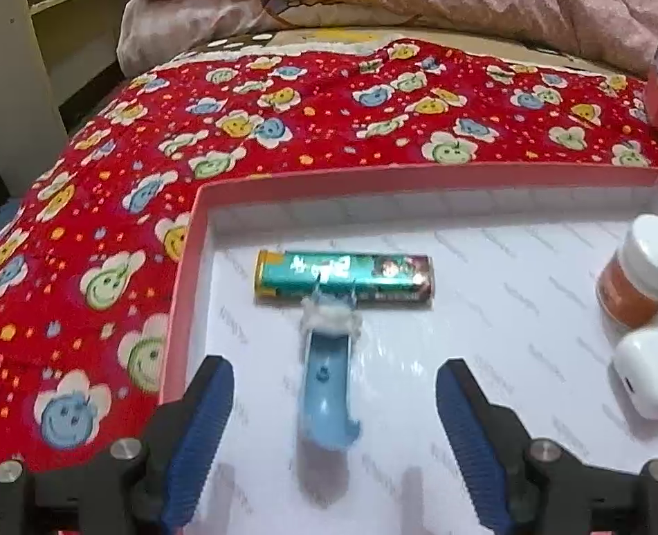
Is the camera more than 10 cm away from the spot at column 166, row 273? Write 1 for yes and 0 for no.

1

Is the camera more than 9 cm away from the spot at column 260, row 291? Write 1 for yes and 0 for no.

1

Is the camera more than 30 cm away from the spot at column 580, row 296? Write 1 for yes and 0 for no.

0

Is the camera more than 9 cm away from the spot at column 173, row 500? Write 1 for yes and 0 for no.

0

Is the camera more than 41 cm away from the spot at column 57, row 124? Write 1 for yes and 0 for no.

1

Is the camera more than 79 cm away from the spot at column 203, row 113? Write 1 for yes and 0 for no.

0

